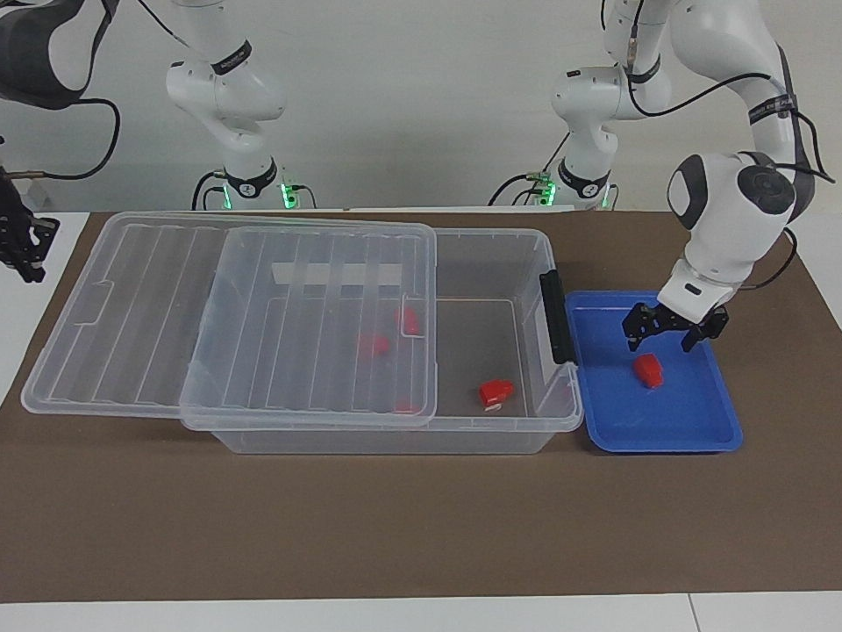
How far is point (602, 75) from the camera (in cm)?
111.0
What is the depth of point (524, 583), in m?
0.79
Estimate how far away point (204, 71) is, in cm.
108.0
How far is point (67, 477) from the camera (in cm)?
87.7
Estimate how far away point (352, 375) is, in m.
0.80
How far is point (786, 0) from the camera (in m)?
1.50
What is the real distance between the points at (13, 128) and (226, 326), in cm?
145.7
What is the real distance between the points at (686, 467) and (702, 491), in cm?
4.3
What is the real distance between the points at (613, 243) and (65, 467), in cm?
113.9
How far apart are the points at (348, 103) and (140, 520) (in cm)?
132.3
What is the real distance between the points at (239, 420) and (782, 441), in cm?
90.7
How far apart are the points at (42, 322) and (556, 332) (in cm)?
96.0
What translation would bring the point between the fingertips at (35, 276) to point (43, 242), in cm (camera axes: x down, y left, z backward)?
-4.0, -5.2, 5.8
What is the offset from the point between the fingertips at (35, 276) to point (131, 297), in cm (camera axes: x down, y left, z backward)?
2.4, -6.9, -11.9
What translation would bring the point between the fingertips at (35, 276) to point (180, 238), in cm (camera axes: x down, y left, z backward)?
-8.2, -11.5, -19.4
